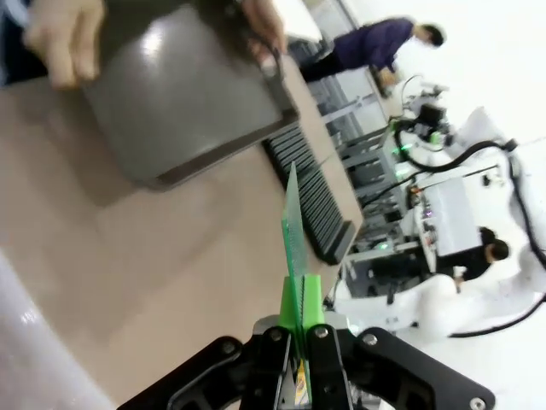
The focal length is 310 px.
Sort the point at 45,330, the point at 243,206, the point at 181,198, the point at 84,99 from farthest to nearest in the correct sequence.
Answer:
the point at 243,206 > the point at 181,198 > the point at 84,99 > the point at 45,330

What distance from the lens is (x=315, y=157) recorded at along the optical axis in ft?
2.632

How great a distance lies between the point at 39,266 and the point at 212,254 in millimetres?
256

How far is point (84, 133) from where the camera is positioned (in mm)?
333

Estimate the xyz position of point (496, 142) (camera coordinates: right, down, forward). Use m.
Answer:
(0.557, -0.168, 0.616)

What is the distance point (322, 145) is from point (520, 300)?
2.411 feet

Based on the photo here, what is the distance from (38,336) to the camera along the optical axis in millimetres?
231

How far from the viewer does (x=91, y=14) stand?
0.220 m

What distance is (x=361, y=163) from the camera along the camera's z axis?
262.0 centimetres

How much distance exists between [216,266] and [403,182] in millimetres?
2207

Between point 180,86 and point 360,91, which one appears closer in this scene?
point 180,86

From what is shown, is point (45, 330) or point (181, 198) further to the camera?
point (181, 198)

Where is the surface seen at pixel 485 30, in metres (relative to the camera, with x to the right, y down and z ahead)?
(2.393, -2.013, 2.456)

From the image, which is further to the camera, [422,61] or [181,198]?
[422,61]

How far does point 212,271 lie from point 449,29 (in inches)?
145.37

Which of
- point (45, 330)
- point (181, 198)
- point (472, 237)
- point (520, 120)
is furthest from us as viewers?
point (520, 120)

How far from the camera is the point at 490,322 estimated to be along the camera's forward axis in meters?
0.731

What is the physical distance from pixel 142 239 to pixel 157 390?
1.032 ft

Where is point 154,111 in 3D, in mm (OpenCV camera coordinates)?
(-136, -113, 328)

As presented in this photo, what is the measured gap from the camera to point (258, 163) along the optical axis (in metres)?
0.625

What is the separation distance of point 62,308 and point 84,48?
0.864ft

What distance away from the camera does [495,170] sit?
2474mm

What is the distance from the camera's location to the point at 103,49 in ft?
0.913
